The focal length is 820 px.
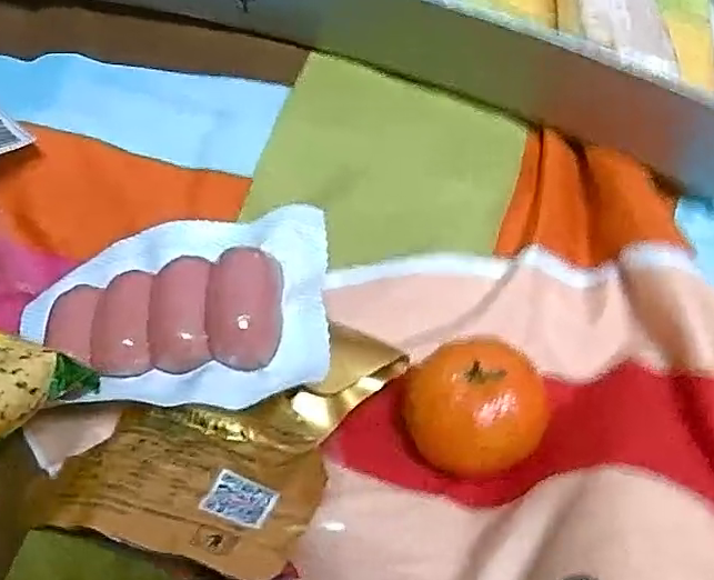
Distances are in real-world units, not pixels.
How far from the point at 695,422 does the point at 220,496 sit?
0.128 m

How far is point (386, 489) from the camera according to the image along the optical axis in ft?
0.640

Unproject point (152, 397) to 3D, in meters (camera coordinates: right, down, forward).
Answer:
(-0.047, 0.024, 0.185)

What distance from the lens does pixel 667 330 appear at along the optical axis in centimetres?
22.6

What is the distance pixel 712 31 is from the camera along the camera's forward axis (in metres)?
0.361

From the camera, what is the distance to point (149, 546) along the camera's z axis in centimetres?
15.1

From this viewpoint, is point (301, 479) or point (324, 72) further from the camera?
point (324, 72)

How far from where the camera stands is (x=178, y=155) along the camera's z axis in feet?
0.825

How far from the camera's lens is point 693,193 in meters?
0.268

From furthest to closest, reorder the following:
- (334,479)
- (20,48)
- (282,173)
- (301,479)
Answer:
(20,48), (282,173), (334,479), (301,479)

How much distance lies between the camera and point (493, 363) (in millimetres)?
202

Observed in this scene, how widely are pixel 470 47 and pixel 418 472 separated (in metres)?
0.139

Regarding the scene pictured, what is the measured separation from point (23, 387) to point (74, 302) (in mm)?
43

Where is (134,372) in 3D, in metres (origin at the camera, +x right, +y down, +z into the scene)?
(-0.052, 0.019, 0.190)

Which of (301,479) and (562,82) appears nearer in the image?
(301,479)

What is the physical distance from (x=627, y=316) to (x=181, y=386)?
0.133 meters

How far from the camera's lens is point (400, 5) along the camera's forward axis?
0.256 m

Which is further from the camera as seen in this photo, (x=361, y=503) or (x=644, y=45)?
(x=644, y=45)

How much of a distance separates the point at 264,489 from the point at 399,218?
10.8 centimetres

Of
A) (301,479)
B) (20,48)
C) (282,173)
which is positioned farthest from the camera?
(20,48)

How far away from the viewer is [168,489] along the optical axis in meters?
0.163

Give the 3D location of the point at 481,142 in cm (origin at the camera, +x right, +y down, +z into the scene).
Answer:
(4.1, -4.9, 26.6)

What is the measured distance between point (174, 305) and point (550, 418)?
0.334 ft
